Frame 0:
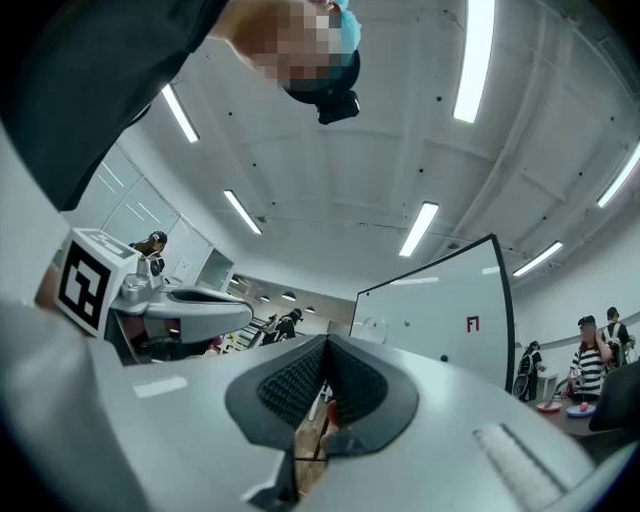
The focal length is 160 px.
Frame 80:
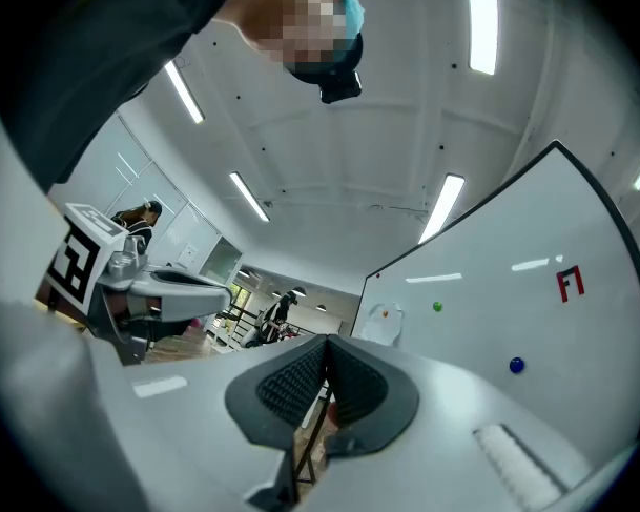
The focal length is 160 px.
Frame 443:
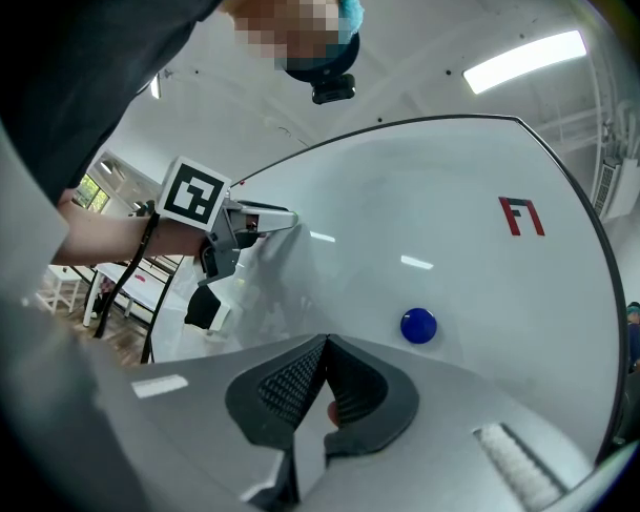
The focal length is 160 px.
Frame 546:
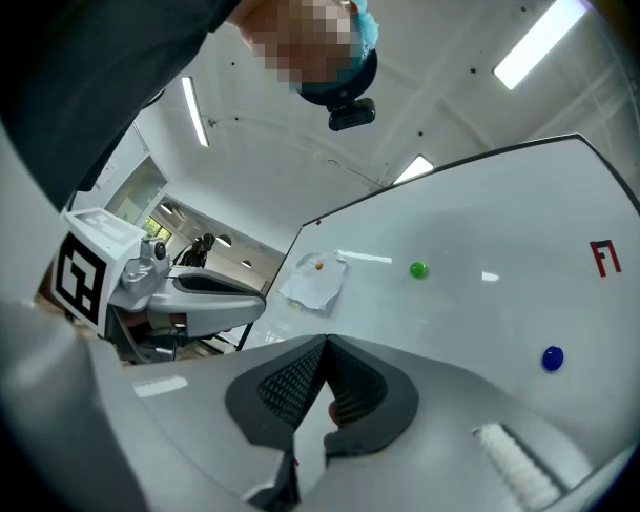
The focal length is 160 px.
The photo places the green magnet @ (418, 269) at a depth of 0.27 m.
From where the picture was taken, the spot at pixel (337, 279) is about 0.43 m away.
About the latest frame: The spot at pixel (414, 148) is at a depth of 1.78 m.
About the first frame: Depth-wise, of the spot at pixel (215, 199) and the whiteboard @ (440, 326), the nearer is the whiteboard @ (440, 326).
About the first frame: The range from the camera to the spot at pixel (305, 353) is 0.08 m.
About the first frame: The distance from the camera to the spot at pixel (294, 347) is 0.08 m.
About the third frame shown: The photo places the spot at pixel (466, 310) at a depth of 0.10 m.
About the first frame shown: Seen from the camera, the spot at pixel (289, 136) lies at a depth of 2.20 m.
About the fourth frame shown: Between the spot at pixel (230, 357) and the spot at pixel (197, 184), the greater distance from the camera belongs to the spot at pixel (197, 184).
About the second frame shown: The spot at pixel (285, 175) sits 3.19 m from the camera.
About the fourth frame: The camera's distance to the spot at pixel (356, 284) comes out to 0.38 m.
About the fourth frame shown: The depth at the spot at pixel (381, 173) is 2.36 m.
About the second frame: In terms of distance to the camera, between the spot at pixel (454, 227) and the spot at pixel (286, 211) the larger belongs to the spot at pixel (286, 211).
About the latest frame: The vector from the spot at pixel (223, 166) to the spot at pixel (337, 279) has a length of 4.30 m.
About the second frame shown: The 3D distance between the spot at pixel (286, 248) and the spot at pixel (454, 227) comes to 4.37 m.
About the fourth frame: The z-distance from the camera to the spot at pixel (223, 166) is 3.24 m.
